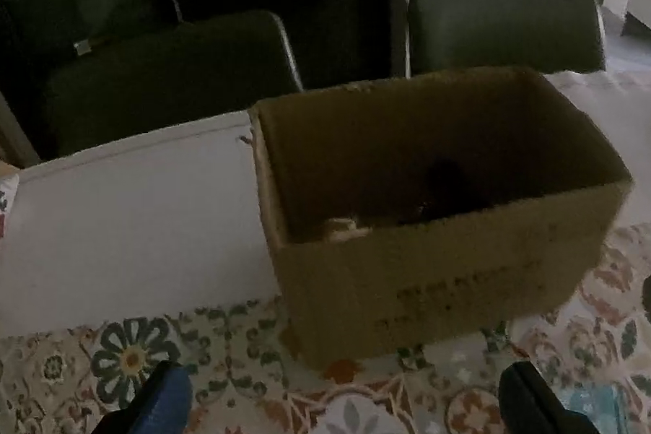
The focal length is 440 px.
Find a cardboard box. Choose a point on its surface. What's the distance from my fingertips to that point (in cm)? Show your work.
Where the fingertips would meet: pixel (344, 364), depth ≈ 13.1 cm
Cardboard box: pixel (356, 149), depth ≈ 35.7 cm
Ahead = object depth - fingertip depth = 35.7 - 13.1 = 22.6 cm
Right of the fingertips ≈ 0.9 cm
Down from the fingertips ≈ -11.6 cm
Total distance = sqrt(ahead^2 + right^2 + down^2) = sqrt(22.6^2 + 0.9^2 + (-11.6)^2) = 25.4 cm
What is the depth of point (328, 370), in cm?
34.4
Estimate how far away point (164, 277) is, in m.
0.411
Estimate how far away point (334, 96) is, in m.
0.316
